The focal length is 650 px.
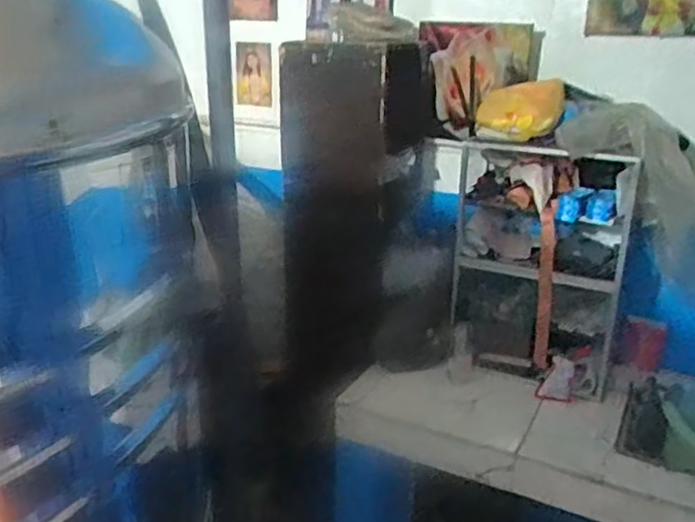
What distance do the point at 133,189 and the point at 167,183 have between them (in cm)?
3.4

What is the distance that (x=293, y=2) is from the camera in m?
1.96

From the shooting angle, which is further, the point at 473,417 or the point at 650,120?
the point at 473,417

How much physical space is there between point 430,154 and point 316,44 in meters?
0.52

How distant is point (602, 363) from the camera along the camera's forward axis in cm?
162.5

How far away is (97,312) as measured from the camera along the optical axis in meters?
0.54

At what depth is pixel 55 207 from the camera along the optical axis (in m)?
0.50

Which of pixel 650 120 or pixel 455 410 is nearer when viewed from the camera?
pixel 650 120

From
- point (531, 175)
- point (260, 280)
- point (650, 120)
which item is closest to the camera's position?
point (650, 120)

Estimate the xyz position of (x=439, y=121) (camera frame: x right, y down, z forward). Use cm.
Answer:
(27.1, -41.1, 191.3)

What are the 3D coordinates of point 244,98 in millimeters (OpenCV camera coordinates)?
(-341, -539, 2153)

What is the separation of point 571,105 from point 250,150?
1.07m

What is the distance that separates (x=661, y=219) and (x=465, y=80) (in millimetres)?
585

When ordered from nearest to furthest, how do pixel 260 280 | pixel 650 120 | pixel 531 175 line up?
pixel 650 120, pixel 531 175, pixel 260 280

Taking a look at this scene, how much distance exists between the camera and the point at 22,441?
1.658 feet

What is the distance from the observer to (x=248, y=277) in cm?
193.8

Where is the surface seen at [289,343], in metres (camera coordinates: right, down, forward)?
(-0.172, 0.245, 1.933)

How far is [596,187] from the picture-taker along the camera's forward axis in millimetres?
1573

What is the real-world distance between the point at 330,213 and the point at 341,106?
30.5 cm

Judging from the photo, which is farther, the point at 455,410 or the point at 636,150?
the point at 455,410

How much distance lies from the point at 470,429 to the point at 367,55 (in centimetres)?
95.8

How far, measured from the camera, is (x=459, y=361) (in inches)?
66.07

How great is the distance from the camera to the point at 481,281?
5.559ft
